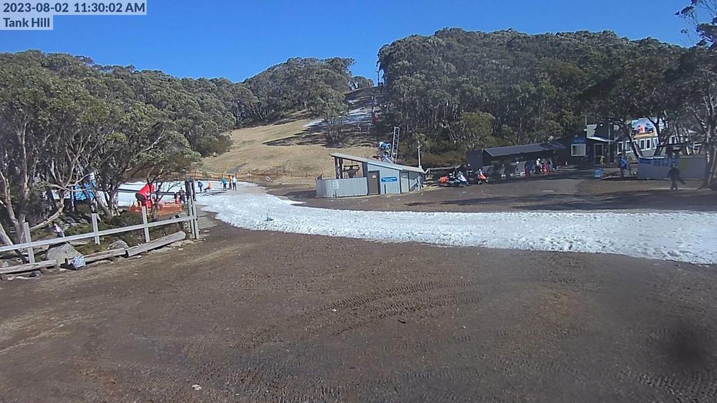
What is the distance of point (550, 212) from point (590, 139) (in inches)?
1801

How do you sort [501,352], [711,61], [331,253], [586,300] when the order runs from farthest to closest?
[711,61], [331,253], [586,300], [501,352]

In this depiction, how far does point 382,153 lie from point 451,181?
1550cm

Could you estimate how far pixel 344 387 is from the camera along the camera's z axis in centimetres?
552

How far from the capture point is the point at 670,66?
35281 millimetres

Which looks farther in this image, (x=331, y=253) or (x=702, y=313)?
(x=331, y=253)

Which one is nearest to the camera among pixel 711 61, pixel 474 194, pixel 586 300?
pixel 586 300

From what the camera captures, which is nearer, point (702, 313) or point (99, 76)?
point (702, 313)

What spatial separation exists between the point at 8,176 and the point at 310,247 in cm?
1232

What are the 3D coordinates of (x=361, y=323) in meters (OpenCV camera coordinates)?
(0.04, 1.85, 7.78)

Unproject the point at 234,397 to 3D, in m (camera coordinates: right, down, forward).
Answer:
(-1.33, 2.10, 5.49)

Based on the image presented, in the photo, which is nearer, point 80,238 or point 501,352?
point 501,352

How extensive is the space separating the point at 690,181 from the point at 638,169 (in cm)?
626

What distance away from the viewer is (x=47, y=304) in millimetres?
10805

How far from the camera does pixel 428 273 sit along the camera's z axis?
1075 cm

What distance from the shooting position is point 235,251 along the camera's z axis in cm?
1634

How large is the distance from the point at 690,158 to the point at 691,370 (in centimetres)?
3561

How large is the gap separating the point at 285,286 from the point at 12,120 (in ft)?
36.9

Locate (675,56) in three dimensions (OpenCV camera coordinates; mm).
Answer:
(23364, -10661, 37656)

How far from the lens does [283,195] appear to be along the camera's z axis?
4456 cm

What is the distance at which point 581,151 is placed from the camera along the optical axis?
59.9 metres

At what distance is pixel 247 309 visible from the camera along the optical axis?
9094mm

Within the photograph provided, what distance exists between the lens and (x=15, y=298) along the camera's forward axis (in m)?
11.6
